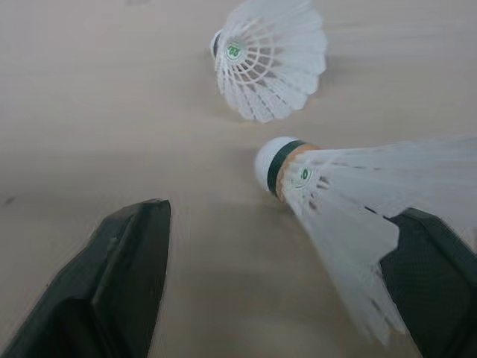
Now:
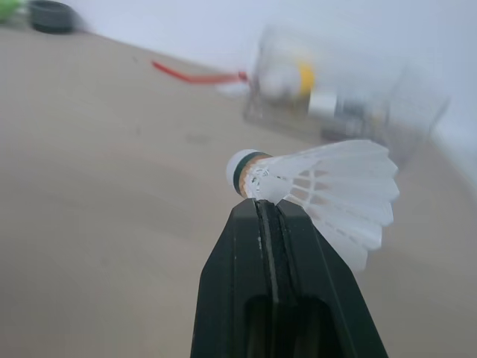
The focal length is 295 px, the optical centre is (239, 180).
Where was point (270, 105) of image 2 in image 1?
out of view
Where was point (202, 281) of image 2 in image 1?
on the gripper
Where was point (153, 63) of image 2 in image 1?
out of view
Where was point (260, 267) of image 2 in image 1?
on the gripper
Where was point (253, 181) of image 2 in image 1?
moved
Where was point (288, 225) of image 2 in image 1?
on the gripper
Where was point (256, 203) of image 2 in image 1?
on the gripper
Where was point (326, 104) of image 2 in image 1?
out of view
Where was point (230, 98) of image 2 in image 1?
out of view
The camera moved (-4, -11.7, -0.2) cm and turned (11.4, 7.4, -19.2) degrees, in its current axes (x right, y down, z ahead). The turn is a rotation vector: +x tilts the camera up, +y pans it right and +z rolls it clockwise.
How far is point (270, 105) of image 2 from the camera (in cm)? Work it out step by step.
Same point in image 1: out of view, so can't triangulate
Estimated depth ≈ 42.6 cm
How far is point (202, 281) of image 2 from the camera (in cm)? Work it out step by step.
Same point in image 1: it moves with the camera, so can't triangulate
Estimated depth ≈ 6.3 cm
